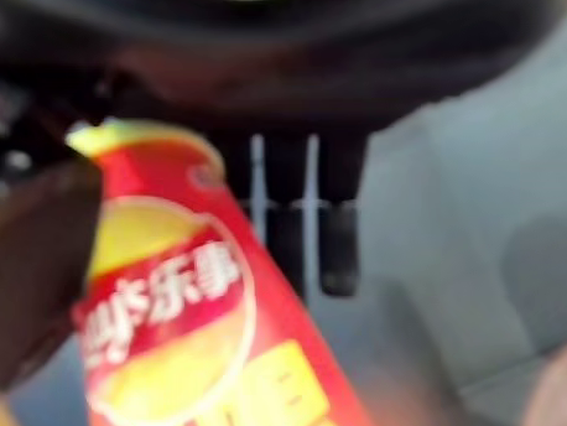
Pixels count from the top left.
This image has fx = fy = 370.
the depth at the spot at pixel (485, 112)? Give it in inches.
10.2 in
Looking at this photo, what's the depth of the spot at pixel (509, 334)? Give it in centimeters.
26.6 cm
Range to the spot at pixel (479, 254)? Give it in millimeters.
265 mm
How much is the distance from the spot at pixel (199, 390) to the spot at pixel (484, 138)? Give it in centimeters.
25.8 cm
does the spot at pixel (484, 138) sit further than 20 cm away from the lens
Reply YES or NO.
YES
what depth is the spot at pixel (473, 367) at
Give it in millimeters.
271 mm
